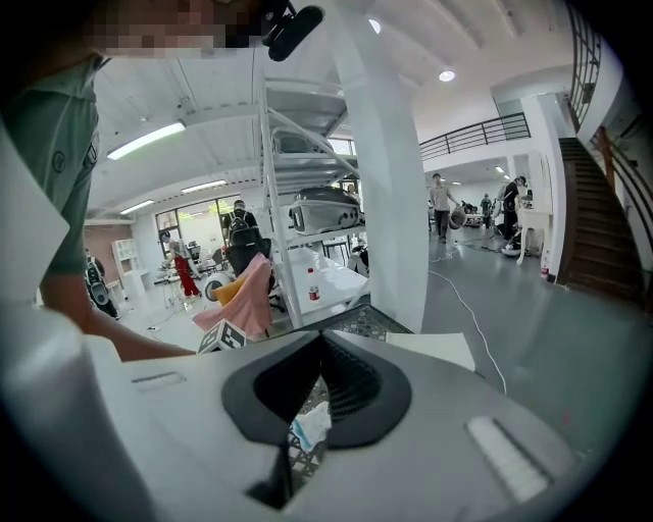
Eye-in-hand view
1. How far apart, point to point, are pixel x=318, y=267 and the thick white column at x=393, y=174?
3.9 ft
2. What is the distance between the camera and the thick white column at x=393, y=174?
1.9 ft
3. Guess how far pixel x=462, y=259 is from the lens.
6.2 ft
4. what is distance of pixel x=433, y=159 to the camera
14.4 ft
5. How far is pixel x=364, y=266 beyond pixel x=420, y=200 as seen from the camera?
2.9 ft
